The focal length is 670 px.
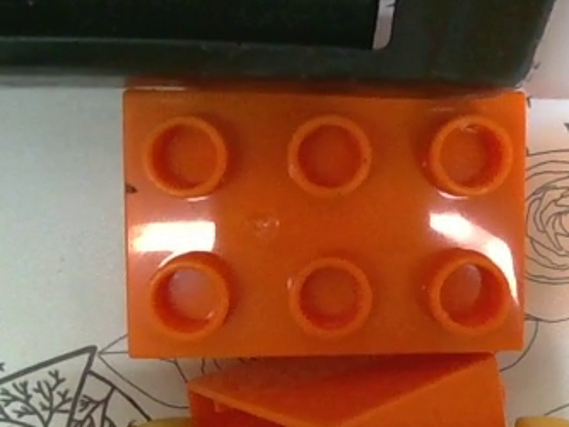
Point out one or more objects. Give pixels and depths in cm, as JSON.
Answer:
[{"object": "flat orange six-stud brick", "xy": [325, 238], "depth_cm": 7.8}]

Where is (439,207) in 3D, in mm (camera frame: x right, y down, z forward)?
(18, -1, 77)

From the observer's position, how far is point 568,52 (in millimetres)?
61

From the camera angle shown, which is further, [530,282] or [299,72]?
[530,282]

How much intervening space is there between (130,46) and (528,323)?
0.070m

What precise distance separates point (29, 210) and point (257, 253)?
0.040m

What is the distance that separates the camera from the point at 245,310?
79mm

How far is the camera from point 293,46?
6.3 centimetres

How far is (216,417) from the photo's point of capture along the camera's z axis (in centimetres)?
9.2

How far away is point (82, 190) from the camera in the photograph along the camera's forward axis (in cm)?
9.9

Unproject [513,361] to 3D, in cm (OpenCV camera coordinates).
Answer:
(3.5, 2.2, 9.8)

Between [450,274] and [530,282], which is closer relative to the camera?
[450,274]

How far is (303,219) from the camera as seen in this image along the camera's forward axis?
0.255 feet

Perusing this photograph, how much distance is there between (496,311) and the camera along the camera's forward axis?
0.249ft

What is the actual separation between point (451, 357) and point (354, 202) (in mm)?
26

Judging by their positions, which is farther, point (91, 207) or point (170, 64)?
point (91, 207)

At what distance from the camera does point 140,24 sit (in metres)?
0.062
